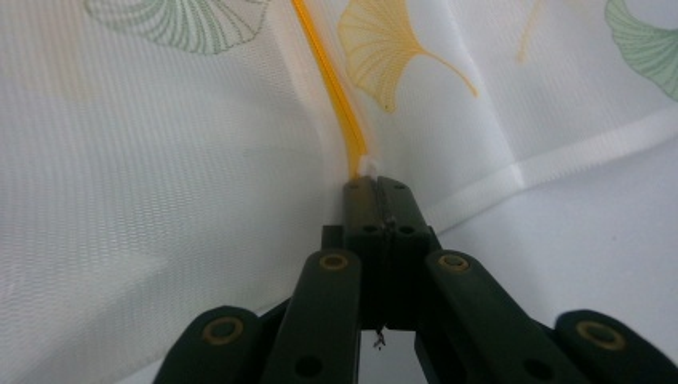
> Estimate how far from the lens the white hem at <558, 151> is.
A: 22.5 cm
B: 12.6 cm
B
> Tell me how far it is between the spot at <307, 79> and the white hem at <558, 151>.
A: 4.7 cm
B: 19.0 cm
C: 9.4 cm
C
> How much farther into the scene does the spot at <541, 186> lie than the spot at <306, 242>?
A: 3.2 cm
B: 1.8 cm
A
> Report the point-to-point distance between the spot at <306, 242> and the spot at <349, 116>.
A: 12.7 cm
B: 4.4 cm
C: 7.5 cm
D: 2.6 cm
B
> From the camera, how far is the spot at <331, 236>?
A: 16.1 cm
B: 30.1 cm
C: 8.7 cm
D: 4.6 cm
C
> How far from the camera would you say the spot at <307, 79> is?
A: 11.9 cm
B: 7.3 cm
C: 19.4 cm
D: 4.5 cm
A
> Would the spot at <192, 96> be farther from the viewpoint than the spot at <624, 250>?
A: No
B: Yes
A
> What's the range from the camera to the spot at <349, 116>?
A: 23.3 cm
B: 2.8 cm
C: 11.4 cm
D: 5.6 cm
C
